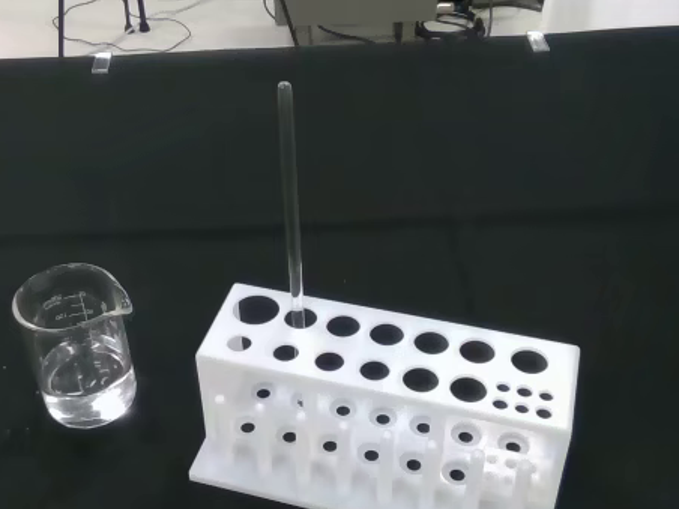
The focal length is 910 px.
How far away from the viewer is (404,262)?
30.35 inches

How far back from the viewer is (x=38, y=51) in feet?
8.633

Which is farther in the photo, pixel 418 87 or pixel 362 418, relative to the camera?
pixel 418 87

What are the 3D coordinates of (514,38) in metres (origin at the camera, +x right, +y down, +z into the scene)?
(0.202, -0.251, 1.080)

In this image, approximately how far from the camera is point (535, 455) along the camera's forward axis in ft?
1.755

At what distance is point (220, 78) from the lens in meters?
1.013

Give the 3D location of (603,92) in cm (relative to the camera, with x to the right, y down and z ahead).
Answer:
(27.6, -17.1, 98.4)

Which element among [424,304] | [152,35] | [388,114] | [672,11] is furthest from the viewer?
[152,35]

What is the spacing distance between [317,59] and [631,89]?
1.116ft

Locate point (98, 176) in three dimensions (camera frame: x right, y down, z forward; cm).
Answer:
(-23.0, -7.5, 86.9)

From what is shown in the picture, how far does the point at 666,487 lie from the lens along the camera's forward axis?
1.966ft

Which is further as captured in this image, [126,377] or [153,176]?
[153,176]

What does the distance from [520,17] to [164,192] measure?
2.201m

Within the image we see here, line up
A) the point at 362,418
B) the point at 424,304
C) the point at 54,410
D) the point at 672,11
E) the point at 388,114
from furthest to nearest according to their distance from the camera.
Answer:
1. the point at 672,11
2. the point at 388,114
3. the point at 424,304
4. the point at 54,410
5. the point at 362,418

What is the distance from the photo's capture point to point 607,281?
0.753 metres

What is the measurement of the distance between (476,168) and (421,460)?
0.390m

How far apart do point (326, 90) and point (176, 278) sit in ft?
1.085

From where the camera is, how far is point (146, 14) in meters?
2.859

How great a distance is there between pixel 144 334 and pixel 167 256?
0.095m

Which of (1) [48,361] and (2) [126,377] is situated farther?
(2) [126,377]

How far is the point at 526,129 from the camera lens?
928 millimetres

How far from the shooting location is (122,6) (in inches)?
113.45

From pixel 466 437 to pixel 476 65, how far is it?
0.593 m
